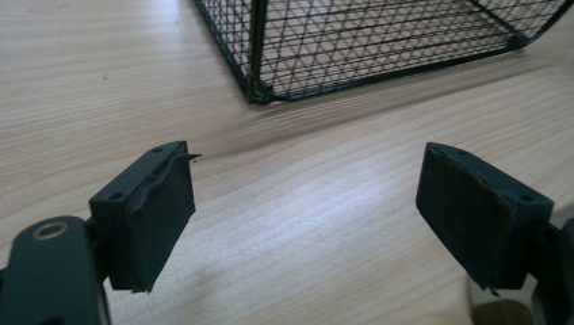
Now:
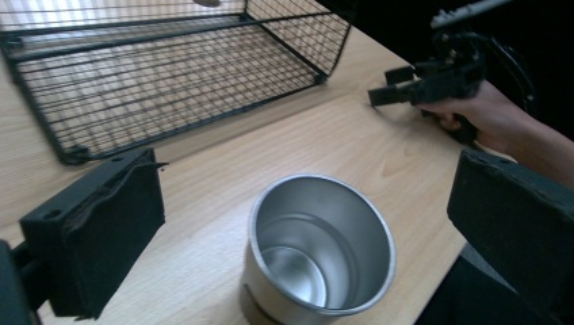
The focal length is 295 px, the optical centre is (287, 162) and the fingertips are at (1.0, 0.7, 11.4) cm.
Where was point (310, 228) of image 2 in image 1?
out of view
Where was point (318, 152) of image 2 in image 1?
[532, 134]
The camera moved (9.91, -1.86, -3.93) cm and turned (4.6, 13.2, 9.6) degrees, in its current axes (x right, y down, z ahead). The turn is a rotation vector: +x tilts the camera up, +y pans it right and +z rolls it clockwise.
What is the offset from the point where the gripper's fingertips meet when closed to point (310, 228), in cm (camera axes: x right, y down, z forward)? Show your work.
Same point in image 1: out of view, so can't triangulate
Depth by eye ≈ 20.5 cm
Right of the camera = (x - centre x) * depth / focal length = (310 - 287) * 20.5 / 295 = 1.6 cm
Down from the camera = (y - centre y) * depth / focal length = (228 - 162) * 20.5 / 295 = 4.6 cm
From the fingertips = (right, down, depth) - fingertips = (1.6, 4.6, 20.5) - (1.0, 0.7, 11.4) = (0.6, 3.9, 9.1) cm
If I closed now, would that point be between the fingertips? no
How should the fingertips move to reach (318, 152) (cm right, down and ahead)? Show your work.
Same point in image 1: (532, 134)
Lens distortion: small
Corrected for the turn = (532, 134) rotated by (-4.6, -13.2, -9.6) degrees = (428, 131)
Disparity in x = 428 - 318 = 110 px
Pixels from centre = 428 - 287 = 141 px
Depth = (focal length * move right - pixels from centre * move ahead) / disparity = (295 * 9.91 - 141 * (-3.93)) / 110 = (2923.45 - (-554.13)) / 110 = 3477.58 / 110 = 31.6 cm
Right of the camera = (x - centre x) * depth / focal length = (318 - 287) * 31.6 / 295 = 3.3 cm
Down from the camera = (y - centre y) * depth / focal length = (152 - 162) * 31.6 / 295 = -1.1 cm
From the fingertips = (right, down, depth) - fingertips = (3.3, -1.1, 31.6) - (1.0, 0.7, 11.4) = (2.3, -1.8, 20.2) cm
If I closed now, would that point be between the fingertips? no
